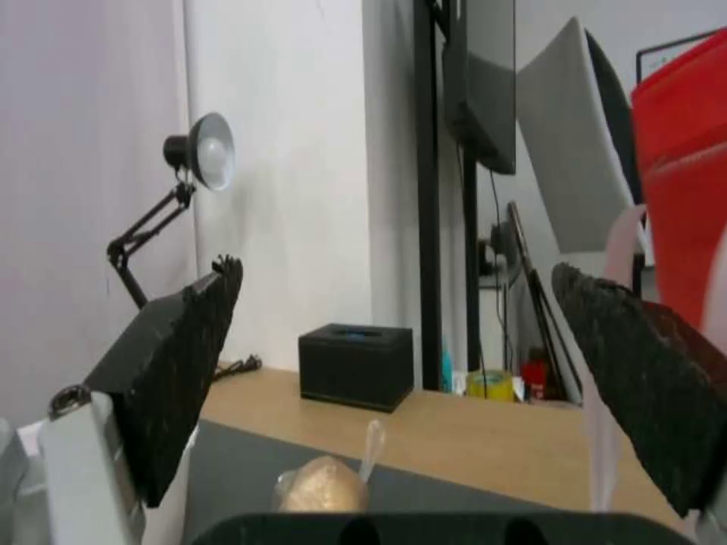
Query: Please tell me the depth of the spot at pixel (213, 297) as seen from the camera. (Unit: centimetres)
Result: 10.3 centimeters
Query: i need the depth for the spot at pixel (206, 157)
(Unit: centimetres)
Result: 77.8 centimeters
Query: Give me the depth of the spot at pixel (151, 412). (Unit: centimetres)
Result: 7.5 centimeters
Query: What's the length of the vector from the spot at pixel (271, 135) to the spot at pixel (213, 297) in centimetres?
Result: 86.3 centimeters
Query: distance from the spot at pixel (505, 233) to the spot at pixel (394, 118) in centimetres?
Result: 183.8 centimeters
